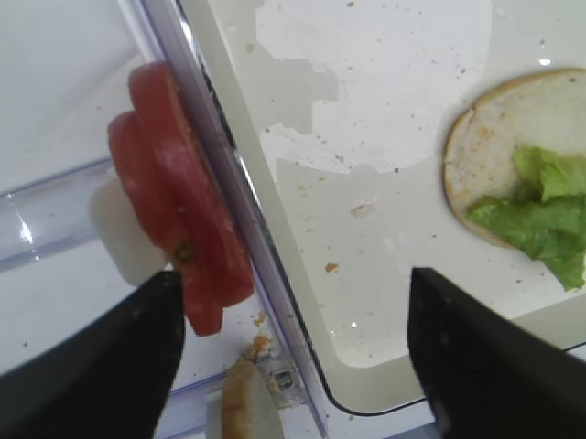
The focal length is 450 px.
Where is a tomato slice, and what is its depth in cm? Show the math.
Pixel: (224, 261)
Opposite edges: (141, 66), (240, 301)
Apparent span = sqrt((240 - 141)^2 + (301 - 66)^2) = 255 px
True span: about 8.7 cm
Distance = focal length * true span / apparent span = 450 * 8.7 / 255 = 15.4 cm
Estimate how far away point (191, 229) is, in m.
0.147
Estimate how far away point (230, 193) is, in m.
0.205
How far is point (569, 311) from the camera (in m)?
0.262
